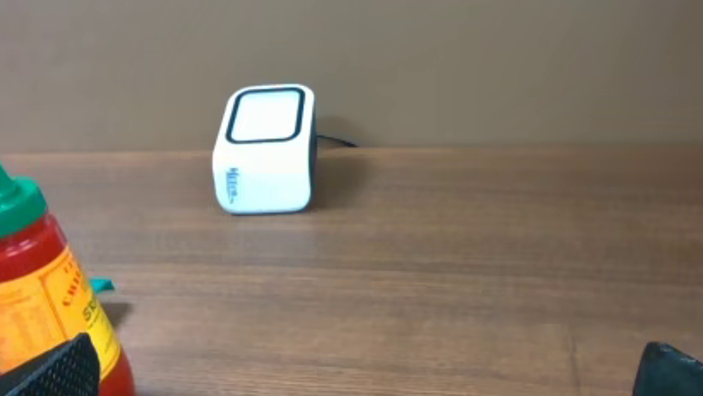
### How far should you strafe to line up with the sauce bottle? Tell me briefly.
That's 15.9 cm left.

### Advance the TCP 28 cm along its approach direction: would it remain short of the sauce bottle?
no

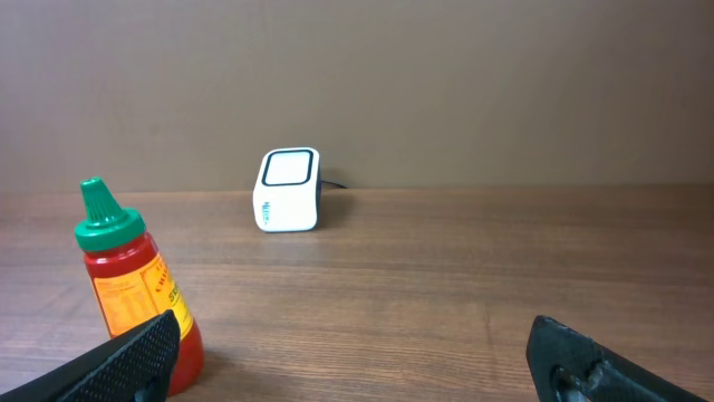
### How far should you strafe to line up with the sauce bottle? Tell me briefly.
That's 15.9 cm left.

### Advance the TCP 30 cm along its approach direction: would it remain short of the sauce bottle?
no

